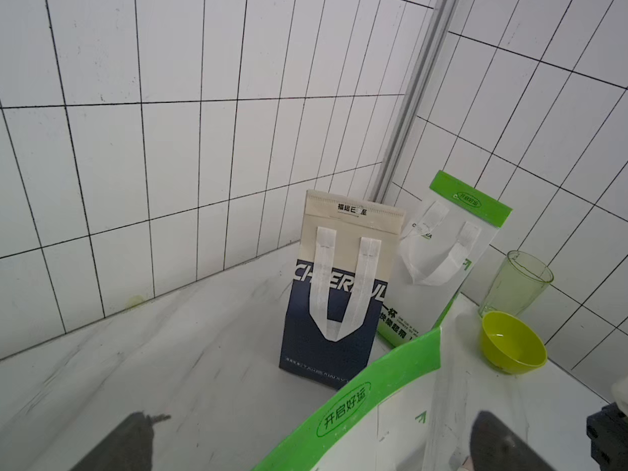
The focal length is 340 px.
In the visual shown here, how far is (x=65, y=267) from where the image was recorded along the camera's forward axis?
448mm

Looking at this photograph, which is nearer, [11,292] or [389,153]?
[11,292]

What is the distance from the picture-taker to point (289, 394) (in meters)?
0.47

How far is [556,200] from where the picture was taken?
0.65 metres

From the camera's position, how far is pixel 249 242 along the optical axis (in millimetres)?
678

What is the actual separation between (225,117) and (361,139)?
350 millimetres

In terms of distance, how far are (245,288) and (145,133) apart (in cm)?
29.0

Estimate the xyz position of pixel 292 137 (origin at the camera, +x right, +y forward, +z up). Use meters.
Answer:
(-0.039, 0.611, 0.165)

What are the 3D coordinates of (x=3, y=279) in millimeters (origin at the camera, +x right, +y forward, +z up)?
(-380, 401, -50)

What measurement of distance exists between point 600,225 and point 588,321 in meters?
0.18

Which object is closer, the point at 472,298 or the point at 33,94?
the point at 33,94

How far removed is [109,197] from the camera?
0.44 m

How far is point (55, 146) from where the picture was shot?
36.9 centimetres

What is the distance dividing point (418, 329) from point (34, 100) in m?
0.56

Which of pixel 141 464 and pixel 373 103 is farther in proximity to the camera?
pixel 373 103

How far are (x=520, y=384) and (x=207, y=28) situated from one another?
70.3 cm

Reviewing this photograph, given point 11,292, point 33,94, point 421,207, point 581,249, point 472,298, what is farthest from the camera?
point 472,298

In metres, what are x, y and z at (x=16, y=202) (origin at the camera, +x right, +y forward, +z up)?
(-0.335, 0.370, 0.035)

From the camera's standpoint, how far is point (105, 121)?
38.9 centimetres

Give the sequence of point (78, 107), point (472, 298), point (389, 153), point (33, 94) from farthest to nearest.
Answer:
point (389, 153) > point (472, 298) > point (78, 107) > point (33, 94)

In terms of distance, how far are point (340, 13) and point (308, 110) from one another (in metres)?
0.15

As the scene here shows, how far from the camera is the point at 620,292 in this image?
2.023ft

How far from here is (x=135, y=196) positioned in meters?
0.46
